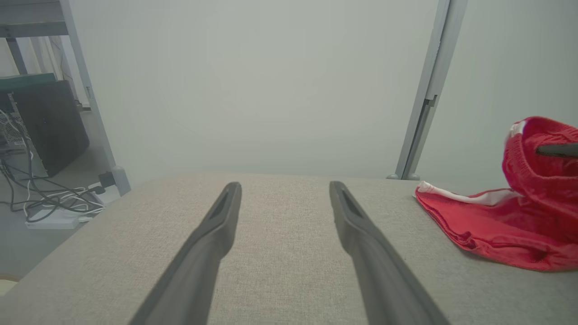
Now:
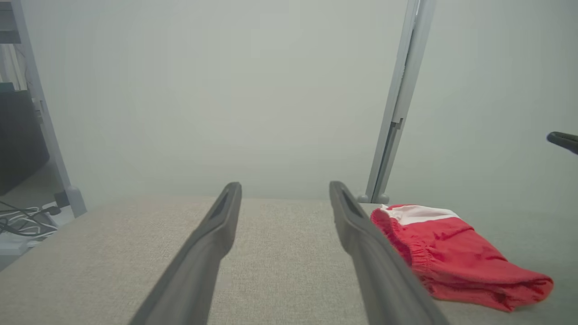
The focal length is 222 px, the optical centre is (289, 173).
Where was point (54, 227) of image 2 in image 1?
[100, 205]
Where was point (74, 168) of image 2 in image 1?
[119, 149]
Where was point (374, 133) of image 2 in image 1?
[406, 110]
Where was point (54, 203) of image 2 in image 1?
[99, 183]
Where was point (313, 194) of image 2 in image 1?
[341, 173]
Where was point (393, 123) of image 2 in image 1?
[426, 100]
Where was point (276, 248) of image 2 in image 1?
[317, 214]
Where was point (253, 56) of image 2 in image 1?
[284, 34]
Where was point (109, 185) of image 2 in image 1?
[150, 164]
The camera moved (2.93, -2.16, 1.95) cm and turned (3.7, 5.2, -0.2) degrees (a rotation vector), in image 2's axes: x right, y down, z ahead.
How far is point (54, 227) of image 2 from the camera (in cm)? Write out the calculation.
Same point in image 1: (100, 205)
Lens distortion: too large to triangulate
Depth ≈ 84.6 cm
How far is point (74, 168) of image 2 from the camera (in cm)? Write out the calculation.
Same point in image 1: (119, 149)
Lens distortion: too large to triangulate
Depth ≈ 64.4 cm
